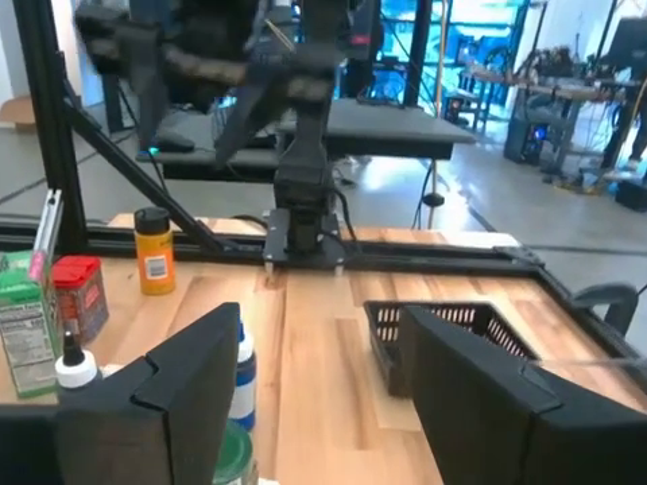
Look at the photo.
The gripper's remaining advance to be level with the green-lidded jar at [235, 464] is 0.09 m.
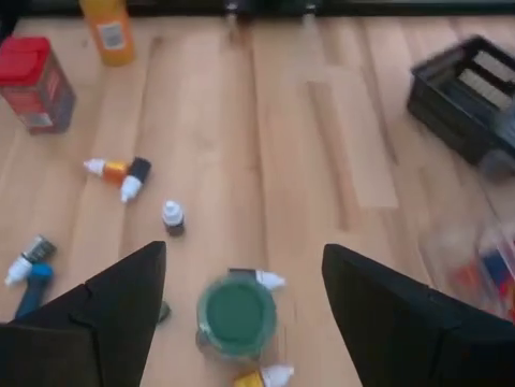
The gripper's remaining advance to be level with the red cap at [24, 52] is 0.27 m.
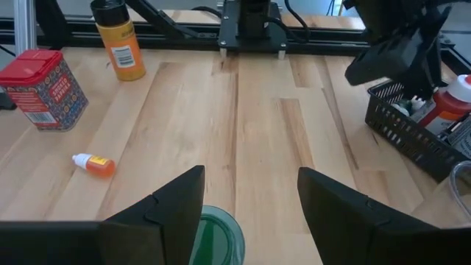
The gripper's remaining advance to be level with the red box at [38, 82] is 0.17 m.
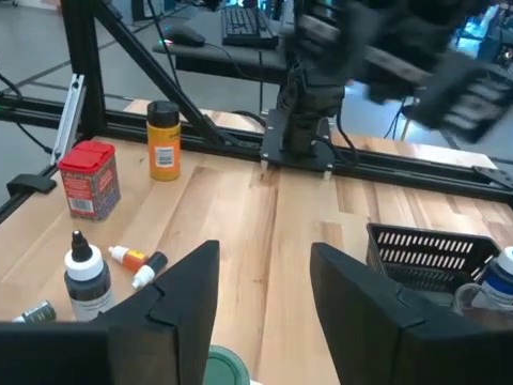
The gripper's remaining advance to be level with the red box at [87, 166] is 0.29 m.
